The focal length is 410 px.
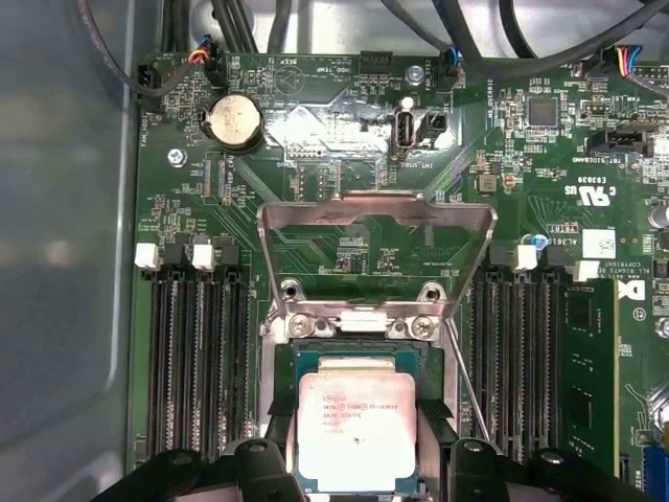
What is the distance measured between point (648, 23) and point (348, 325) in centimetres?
18.6

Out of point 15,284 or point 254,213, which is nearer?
point 15,284

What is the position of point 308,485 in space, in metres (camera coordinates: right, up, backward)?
(-0.009, -0.082, -0.147)

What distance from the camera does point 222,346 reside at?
0.530ft

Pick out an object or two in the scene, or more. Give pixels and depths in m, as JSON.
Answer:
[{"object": "green motherboard", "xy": [314, 249], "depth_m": 0.164}]

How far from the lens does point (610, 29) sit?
0.16m

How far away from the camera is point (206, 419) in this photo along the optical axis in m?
0.16

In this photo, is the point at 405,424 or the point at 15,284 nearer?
the point at 15,284

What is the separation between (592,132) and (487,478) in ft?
0.47

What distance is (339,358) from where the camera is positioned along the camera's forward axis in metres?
0.15

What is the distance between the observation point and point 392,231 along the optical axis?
16.5 cm

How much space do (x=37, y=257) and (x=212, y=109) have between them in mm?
83

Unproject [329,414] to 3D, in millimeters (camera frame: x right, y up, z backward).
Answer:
(-2, -56, -146)

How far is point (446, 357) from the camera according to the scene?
16.1 cm

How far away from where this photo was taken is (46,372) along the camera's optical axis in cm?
12.1

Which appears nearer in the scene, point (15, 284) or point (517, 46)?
point (15, 284)

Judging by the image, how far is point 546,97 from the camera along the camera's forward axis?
0.548 ft

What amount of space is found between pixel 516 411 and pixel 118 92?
0.20 m
